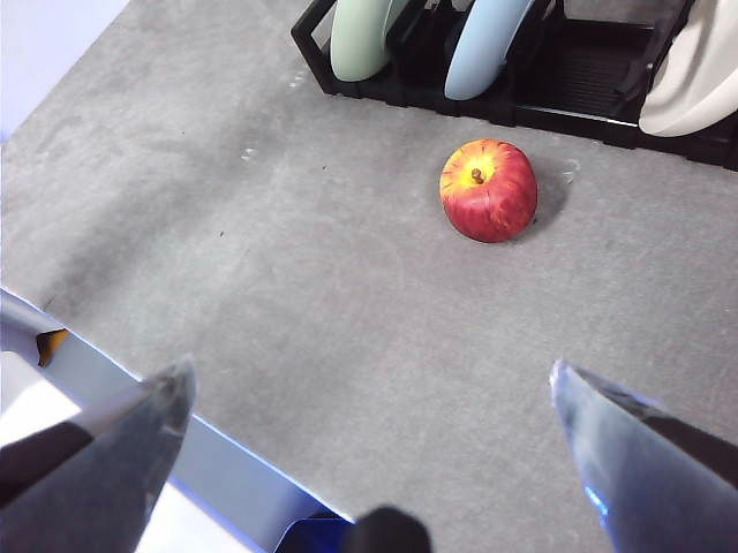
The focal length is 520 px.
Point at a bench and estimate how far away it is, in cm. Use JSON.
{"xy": [290, 289], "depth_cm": 45.5}
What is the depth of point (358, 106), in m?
0.54
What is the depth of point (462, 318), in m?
0.39
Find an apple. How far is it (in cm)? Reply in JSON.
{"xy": [490, 190], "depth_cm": 35.7}
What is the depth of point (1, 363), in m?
0.56
